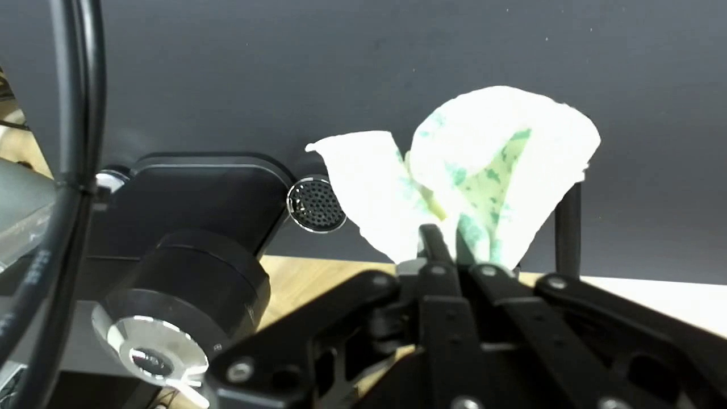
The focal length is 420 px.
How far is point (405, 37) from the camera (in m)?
0.495
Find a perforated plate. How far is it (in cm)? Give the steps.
Location: (314, 208)
Opposite edges: (300, 180), (326, 232)
Size in the image = sqrt((326 - 300)^2 + (232 - 180)^2) = 58 px
Physical size: about 8.6 cm
Distance = focal length * physical size / size in the image = 420 * 8.6 / 58 = 62.3 cm
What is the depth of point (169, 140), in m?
0.614
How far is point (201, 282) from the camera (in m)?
0.376
